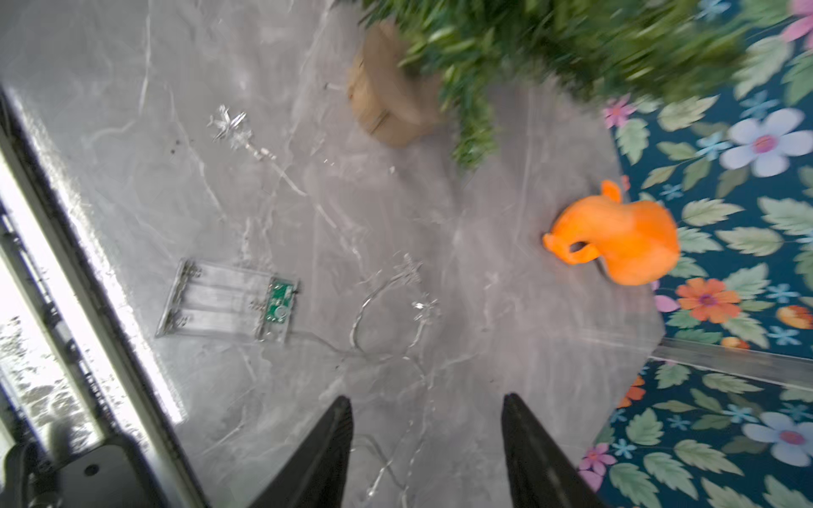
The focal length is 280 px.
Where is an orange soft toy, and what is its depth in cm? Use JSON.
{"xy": [628, 233], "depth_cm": 38.8}
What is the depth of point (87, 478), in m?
0.170
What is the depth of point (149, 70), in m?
0.204
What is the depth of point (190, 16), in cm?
21.9
